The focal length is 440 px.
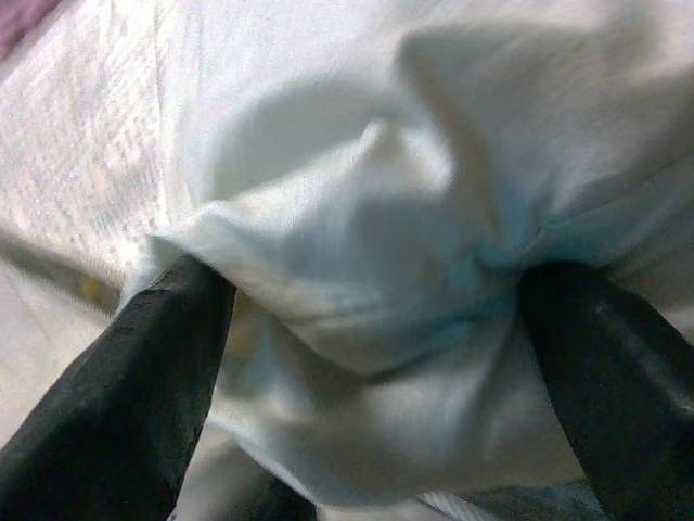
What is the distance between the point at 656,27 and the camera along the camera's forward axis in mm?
69

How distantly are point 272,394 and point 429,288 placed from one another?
43 millimetres

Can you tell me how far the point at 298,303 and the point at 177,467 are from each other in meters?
0.034

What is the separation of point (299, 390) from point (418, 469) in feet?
0.097

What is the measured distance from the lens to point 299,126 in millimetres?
87

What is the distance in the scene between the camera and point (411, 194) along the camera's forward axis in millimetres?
73

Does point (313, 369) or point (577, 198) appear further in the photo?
point (313, 369)

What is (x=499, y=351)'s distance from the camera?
0.093 metres

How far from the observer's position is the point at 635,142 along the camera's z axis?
69 mm

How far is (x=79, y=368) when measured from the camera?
0.060m

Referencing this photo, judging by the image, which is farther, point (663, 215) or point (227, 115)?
point (227, 115)

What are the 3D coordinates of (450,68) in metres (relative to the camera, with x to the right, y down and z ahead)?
(0.017, -0.031, 0.073)

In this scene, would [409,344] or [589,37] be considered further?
[409,344]

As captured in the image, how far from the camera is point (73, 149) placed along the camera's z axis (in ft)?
1.630

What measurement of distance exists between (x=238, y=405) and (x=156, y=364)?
4.3cm

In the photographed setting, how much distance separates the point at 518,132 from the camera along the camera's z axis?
7.3 cm

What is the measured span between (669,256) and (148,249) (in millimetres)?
102

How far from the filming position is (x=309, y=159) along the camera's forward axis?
8.8 centimetres

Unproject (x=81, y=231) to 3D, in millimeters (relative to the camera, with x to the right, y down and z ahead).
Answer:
(-242, -22, 402)

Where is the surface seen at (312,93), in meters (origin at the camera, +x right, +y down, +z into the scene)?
(-0.006, -0.031, 0.084)
